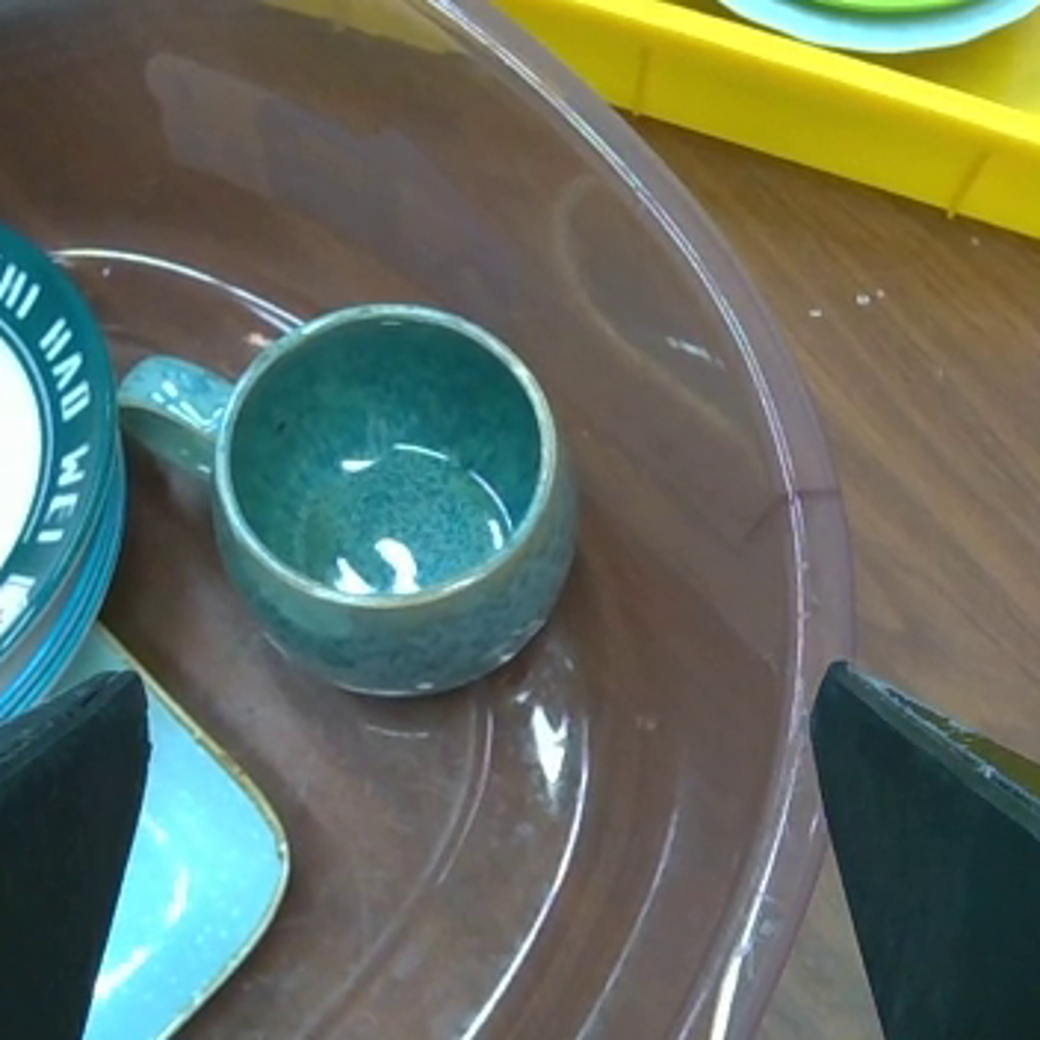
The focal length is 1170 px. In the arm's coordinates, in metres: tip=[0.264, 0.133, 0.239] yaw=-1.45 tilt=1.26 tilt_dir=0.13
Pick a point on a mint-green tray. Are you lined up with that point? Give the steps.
Mint-green tray: at (155, 926)
Where the gripper would land, going straight down: (486, 887)
Error right in the image ≈ -0.095 m
Error up in the image ≈ -0.014 m
Image right, in the arm's axes = (cos(yaw), sin(yaw)) = (cos(-1.45), sin(-1.45)) = (0.121, -0.993)
Image up, in the arm's axes = (-sin(yaw), cos(yaw)) = (0.993, 0.121)
Move = error right × image right + error up × image up = -0.095 × (0.121, -0.993) + (-0.014) × (0.993, 0.121) = (-0.025, 0.093) m
Goal = tip + move = (0.264, 0.133) + (-0.025, 0.093) = (0.239, 0.226) m
Distance to move = √((-0.025)² + 0.093²) = 0.096 m
Lined up (within 0.02 m)? 0.096 ≥ 0.02, so no
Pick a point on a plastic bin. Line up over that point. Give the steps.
Plastic bin: at (796, 524)
Where the gripper would land, going straight down: (486, 887)
Error right in the image ≈ 0.061 m
Error up in the image ≈ 0.052 m
Image right, in the arm's axes = (cos(yaw), sin(yaw)) = (cos(-1.45), sin(-1.45)) = (0.121, -0.993)
Image up, in the arm's axes = (-sin(yaw), cos(yaw)) = (0.993, 0.121)
Move = error right × image right + error up × image up = 0.061 × (0.121, -0.993) + 0.052 × (0.993, 0.121) = (0.059, -0.054) m
Goal = tip + move = (0.264, 0.133) + (0.059, -0.054) = (0.323, 0.079) m
Distance to move = √(0.059² + (-0.054)²) = 0.080 m
Lined up before moving (within 0.02 m)? 0.080 ≥ 0.02, so no
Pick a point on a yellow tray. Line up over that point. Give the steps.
Yellow tray: at (938, 140)
Where the gripper would land, going straight down: (486, 887)
Error right in the image ≈ 0.154 m
Error up in the image ≈ 0.243 m
Image right, in the arm's axes = (cos(yaw), sin(yaw)) = (cos(-1.45), sin(-1.45)) = (0.121, -0.993)
Image up, in the arm's axes = (-sin(yaw), cos(yaw)) = (0.993, 0.121)
Move = error right × image right + error up × image up = 0.154 × (0.121, -0.993) + 0.243 × (0.993, 0.121) = (0.260, -0.124) m
Goal = tip + move = (0.264, 0.133) + (0.260, -0.124) = (0.524, 0.009) m
Distance to move = √(0.260² + (-0.124)²) = 0.288 m
Lined up before moving (within 0.02 m)? 0.288 ≥ 0.02, so no
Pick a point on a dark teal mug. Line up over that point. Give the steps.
Dark teal mug: at (391, 494)
Where the gripper would land, going straight down: (486, 887)
Error right in the image ≈ -0.032 m
Error up in the image ≈ 0.125 m
Image right, in the arm's axes = (cos(yaw), sin(yaw)) = (cos(-1.45), sin(-1.45)) = (0.121, -0.993)
Image up, in the arm's axes = (-sin(yaw), cos(yaw)) = (0.993, 0.121)
Move = error right × image right + error up × image up = -0.032 × (0.121, -0.993) + 0.125 × (0.993, 0.121) = (0.120, 0.047) m
Goal = tip + move = (0.264, 0.133) + (0.120, 0.047) = (0.384, 0.180) m
Distance to move = √(0.120² + 0.047²) = 0.129 m
Lined up before moving (within 0.02 m)? 0.129 ≥ 0.02, so no
